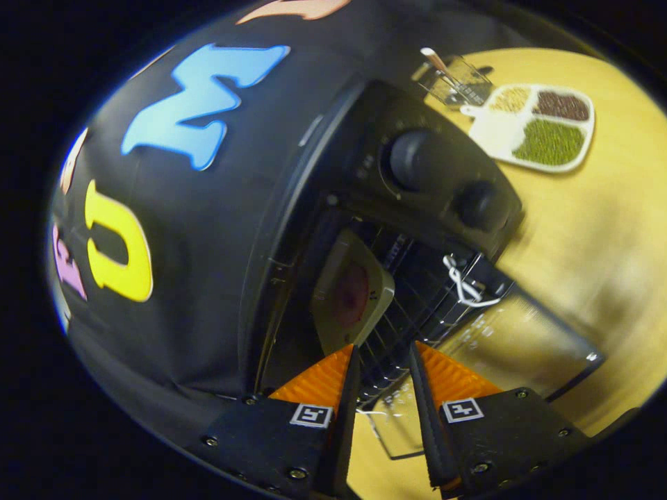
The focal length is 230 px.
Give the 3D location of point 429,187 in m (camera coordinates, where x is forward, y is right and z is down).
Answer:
(0.099, 0.047, -0.036)

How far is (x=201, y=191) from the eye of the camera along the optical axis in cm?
38.2

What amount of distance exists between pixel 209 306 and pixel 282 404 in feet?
1.61

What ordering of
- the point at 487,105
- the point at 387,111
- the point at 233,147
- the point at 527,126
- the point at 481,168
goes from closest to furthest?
the point at 387,111 → the point at 481,168 → the point at 527,126 → the point at 487,105 → the point at 233,147

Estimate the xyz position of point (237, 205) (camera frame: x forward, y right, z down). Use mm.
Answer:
(405, -193, -99)

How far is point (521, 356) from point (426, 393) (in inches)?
5.26

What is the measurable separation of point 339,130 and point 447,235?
0.10 meters

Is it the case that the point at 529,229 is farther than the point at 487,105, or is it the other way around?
the point at 487,105

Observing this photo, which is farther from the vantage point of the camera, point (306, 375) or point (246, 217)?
point (246, 217)

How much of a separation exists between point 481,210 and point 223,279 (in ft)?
1.63

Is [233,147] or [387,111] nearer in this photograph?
[387,111]

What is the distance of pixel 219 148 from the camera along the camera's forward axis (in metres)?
0.35

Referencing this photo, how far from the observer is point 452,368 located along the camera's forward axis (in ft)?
0.29

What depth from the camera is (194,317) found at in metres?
0.45

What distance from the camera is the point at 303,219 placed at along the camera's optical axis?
104 mm

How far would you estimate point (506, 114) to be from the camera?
0.16 m

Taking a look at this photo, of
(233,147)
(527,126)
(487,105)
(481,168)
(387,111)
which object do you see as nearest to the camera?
(387,111)

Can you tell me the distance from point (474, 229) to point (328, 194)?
0.11 meters

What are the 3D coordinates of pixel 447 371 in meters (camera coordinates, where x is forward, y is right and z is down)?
(0.085, 0.054, 0.071)

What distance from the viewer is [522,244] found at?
15.2 centimetres

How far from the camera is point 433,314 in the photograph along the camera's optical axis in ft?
0.51

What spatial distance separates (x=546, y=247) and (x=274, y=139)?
449mm

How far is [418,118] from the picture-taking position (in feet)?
0.28
